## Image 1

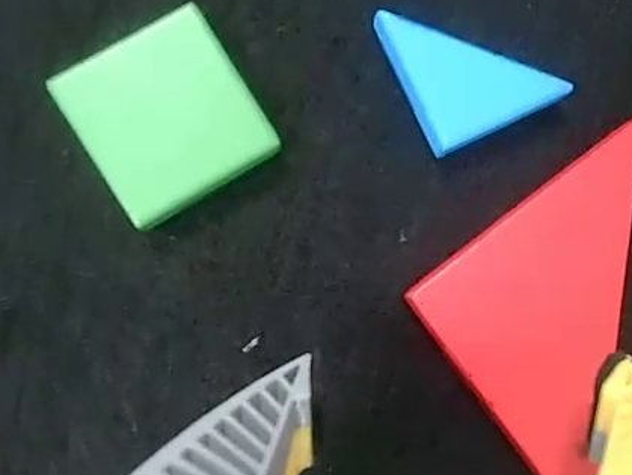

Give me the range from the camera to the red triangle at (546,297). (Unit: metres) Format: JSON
{"answer_m": 0.147}
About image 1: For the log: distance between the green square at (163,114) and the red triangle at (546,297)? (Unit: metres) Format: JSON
{"answer_m": 0.091}
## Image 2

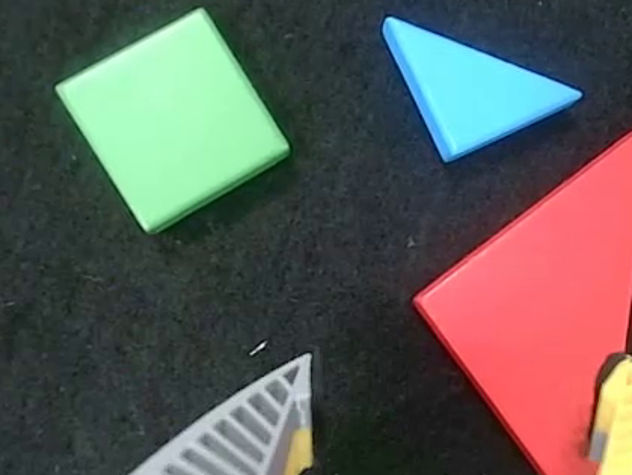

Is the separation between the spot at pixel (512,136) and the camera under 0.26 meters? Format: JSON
{"answer": true}
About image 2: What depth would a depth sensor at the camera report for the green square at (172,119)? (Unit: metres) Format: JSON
{"answer_m": 0.146}
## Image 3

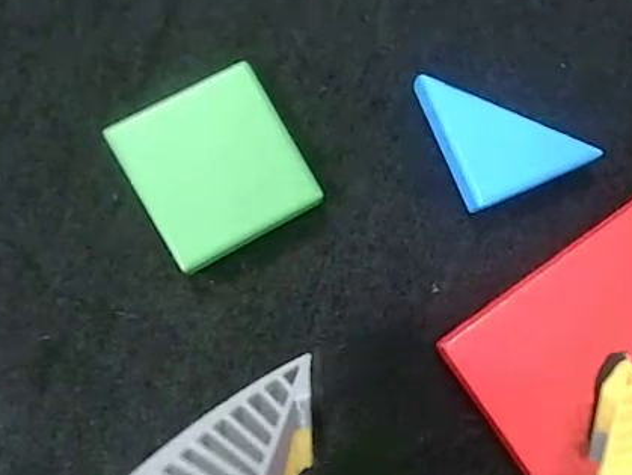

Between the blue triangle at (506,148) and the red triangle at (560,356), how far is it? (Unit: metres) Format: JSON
{"answer_m": 0.049}
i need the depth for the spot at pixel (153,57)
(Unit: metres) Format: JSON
{"answer_m": 0.163}
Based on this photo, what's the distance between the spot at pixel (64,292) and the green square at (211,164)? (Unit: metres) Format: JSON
{"answer_m": 0.043}
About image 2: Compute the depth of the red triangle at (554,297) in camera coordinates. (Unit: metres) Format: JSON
{"answer_m": 0.147}
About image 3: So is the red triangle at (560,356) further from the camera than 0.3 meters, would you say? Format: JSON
{"answer": false}
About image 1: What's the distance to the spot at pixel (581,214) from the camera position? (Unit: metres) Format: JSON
{"answer_m": 0.150}
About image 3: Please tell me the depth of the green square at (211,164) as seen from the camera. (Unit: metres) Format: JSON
{"answer_m": 0.151}
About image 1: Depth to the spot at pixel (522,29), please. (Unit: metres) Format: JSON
{"answer_m": 0.163}
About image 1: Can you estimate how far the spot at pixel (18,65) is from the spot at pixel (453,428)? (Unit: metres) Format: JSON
{"answer_m": 0.125}
